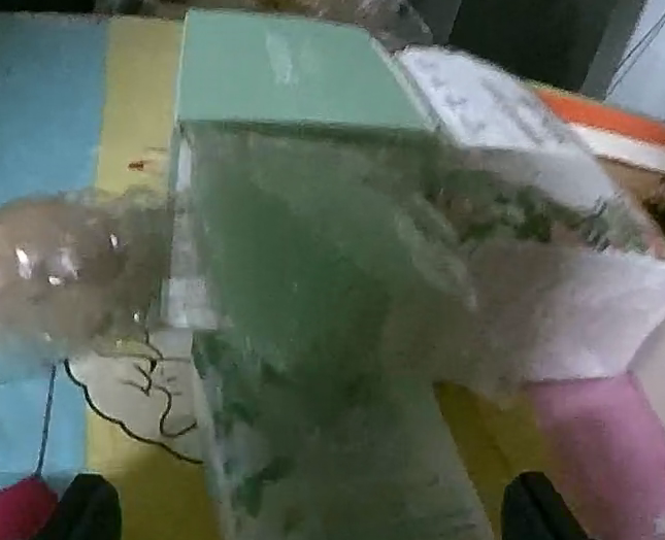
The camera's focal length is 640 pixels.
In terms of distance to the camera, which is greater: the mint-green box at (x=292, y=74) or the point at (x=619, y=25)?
That would be the point at (x=619, y=25).
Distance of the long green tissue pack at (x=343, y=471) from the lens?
It's 0.123 m away.
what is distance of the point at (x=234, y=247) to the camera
0.121 m from the camera.
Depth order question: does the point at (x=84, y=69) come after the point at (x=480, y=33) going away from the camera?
no
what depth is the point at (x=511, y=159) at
0.179 m, roughly.
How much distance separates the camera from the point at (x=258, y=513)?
I'd estimate 0.114 m.
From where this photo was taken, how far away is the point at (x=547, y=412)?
Around 0.184 m.
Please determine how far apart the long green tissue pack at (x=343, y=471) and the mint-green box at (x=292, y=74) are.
Around 0.103 m.
